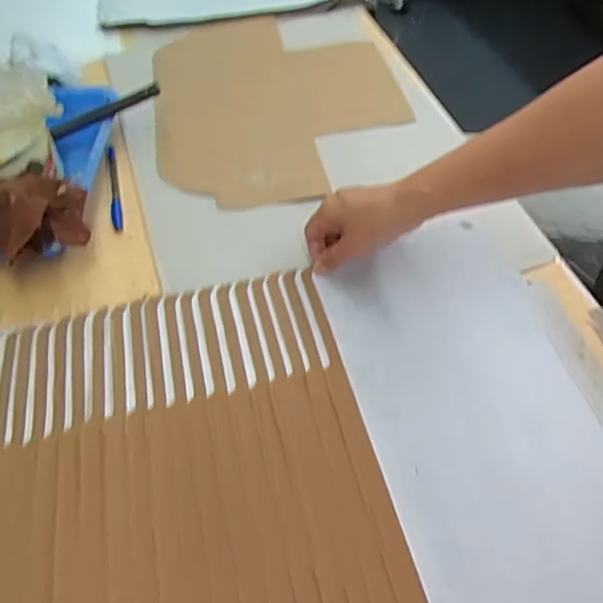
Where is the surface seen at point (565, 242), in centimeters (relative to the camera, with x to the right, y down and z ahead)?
(38.1, -8.6, 81.0)

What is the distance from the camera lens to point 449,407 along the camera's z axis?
1.438 feet

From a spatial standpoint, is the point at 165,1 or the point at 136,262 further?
the point at 165,1

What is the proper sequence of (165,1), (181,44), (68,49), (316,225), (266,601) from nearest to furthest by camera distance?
(266,601), (316,225), (181,44), (165,1), (68,49)

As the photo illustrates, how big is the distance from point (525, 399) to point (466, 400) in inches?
1.87

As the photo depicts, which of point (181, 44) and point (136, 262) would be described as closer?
point (136, 262)

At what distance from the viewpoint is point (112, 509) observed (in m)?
0.385

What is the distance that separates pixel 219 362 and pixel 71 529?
0.528ft

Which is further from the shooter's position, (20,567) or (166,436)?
(166,436)

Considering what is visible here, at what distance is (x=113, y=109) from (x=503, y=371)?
50.8cm

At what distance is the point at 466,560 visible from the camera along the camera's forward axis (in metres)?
0.377

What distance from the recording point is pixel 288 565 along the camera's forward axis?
363 millimetres

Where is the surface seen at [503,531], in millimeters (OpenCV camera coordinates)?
(141, 160, 390)

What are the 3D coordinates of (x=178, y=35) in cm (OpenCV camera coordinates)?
(-17.8, -38.6, 81.1)

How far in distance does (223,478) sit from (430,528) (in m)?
0.149

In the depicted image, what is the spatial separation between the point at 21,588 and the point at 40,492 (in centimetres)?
6.3

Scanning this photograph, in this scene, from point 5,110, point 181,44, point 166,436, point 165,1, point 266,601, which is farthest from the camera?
point 165,1

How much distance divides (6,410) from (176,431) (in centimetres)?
14.5

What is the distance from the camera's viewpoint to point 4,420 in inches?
17.57

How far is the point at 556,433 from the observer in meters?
0.425

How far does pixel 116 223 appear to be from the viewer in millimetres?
583

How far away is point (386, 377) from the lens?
17.94 inches

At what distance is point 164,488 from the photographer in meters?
0.396
